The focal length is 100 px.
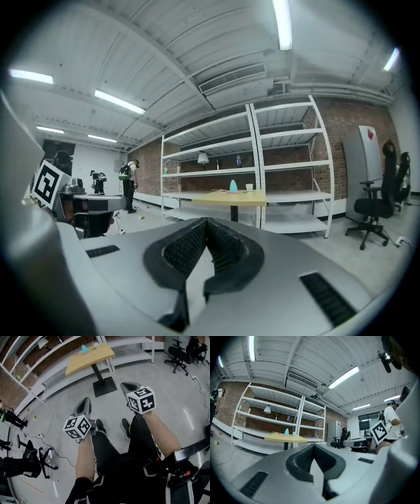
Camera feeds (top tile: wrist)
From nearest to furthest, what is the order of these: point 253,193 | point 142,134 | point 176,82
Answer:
point 253,193, point 176,82, point 142,134

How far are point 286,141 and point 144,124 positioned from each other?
12.104 feet

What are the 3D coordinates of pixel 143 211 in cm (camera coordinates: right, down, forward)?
(-192.3, 123.7, 252.8)

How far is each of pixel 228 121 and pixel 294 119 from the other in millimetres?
1226

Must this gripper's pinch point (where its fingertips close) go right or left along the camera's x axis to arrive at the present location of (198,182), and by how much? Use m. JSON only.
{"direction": "left", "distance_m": 0.243}

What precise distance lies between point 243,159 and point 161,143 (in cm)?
282.5

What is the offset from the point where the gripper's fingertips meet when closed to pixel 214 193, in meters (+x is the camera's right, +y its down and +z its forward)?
(0.088, 0.224, 1.028)

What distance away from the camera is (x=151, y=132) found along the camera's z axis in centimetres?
356.0

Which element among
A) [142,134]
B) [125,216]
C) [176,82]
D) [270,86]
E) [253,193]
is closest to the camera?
[253,193]

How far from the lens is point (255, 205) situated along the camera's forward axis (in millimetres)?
614

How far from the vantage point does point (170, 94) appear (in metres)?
1.936

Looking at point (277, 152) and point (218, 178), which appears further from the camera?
point (218, 178)

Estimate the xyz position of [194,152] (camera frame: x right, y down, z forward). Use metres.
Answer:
(-0.253, -0.321, 1.845)

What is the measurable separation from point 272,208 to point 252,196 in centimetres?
122.6

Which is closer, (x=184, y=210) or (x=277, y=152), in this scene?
(x=277, y=152)

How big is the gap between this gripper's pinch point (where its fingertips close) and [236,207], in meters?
0.954

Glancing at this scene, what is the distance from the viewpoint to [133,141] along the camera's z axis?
3.949 meters

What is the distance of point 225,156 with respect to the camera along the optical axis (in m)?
2.132

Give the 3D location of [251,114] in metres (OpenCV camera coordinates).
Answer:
(0.654, -0.815, 1.305)

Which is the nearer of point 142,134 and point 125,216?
point 125,216

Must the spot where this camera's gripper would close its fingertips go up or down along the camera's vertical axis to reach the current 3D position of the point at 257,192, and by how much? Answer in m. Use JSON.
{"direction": "down", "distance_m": 0.189}

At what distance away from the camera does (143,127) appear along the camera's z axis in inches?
122.49

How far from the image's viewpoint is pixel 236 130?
1939 millimetres

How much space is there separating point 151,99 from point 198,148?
1.874 meters

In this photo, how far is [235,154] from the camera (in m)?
2.030

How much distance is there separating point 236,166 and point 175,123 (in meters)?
2.601

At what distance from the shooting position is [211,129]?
1.856 m
